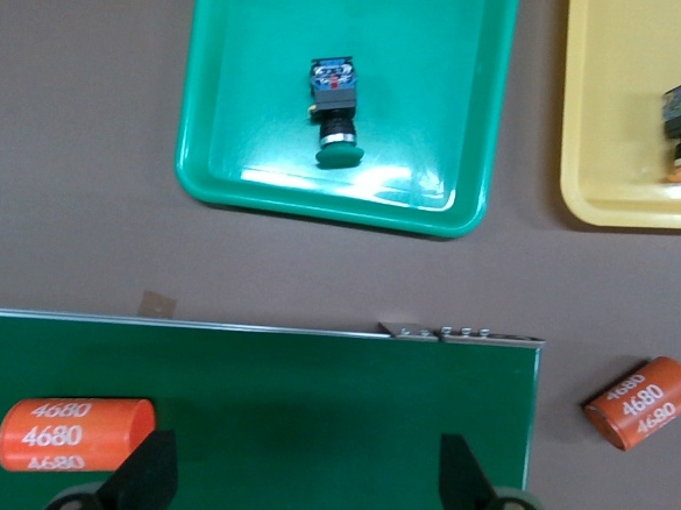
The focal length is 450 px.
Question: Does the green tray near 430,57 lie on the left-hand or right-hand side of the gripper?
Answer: right

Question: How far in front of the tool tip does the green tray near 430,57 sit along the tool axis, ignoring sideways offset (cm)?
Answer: 24.3 centimeters

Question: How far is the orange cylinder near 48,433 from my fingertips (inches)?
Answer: 7.9 inches

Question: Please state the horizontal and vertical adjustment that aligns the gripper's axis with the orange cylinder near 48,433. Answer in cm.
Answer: 16.6 centimeters left, then 4.5 centimeters down

